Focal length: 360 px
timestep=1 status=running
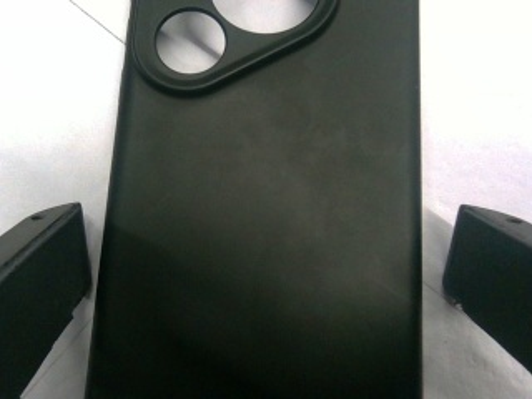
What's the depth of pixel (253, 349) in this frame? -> 8.5 centimeters
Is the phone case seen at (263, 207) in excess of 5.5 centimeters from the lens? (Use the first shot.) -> yes
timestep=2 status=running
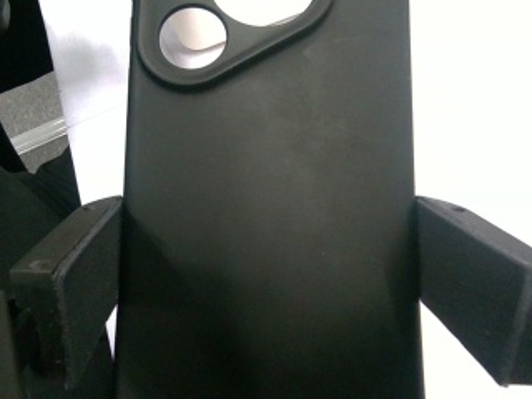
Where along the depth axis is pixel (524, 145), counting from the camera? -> 24.2 centimeters
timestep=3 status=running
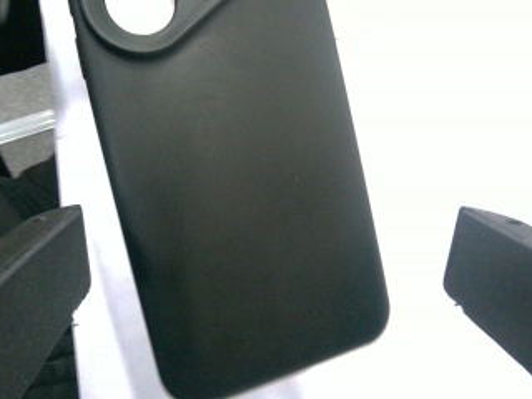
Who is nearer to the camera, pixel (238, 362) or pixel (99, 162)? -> pixel (238, 362)
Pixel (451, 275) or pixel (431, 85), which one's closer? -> pixel (451, 275)
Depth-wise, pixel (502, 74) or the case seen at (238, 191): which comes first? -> the case seen at (238, 191)
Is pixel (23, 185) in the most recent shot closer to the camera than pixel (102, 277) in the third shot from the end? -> no
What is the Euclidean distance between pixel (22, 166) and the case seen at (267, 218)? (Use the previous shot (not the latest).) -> 49.8 centimeters
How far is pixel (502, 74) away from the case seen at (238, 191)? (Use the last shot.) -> 30.1 centimeters
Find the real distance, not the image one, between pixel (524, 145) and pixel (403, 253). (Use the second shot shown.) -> 20.8 centimeters
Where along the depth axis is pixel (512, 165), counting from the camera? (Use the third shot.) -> 25.5 centimeters
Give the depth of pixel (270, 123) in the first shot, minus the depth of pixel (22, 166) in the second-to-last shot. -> -36.5 centimeters
